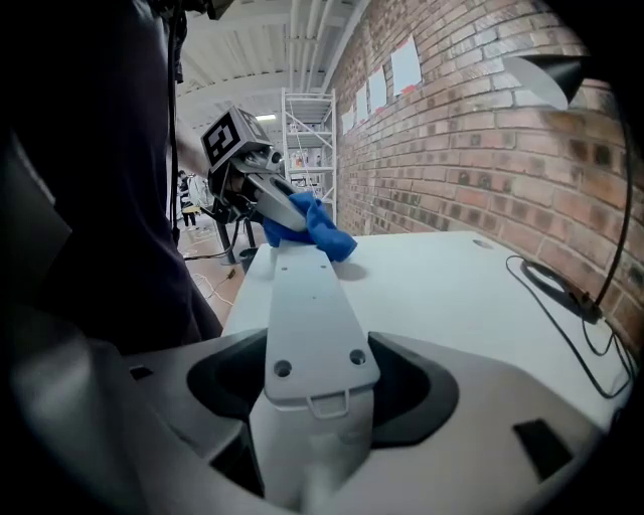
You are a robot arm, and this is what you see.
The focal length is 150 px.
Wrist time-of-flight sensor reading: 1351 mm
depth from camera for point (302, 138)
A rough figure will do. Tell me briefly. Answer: Around 160 cm.
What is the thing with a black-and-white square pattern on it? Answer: It is a hand-held gripper device with a square marker on its side.
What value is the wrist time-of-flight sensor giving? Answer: 1351 mm
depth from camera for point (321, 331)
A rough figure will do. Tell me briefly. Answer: Looks like 8 cm.
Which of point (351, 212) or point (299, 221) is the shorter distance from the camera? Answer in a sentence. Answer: The nearer one is point (299, 221).
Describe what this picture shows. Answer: A gripper's camera looks over a white table where a blue cloth is being held, with a person standing on the left, a second gripper device, a brick wall and a lamp on the right.
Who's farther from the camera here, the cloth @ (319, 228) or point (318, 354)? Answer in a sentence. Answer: The cloth @ (319, 228) is further.
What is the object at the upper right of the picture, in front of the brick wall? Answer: It is a desk lamp with a cone-shaped shade.
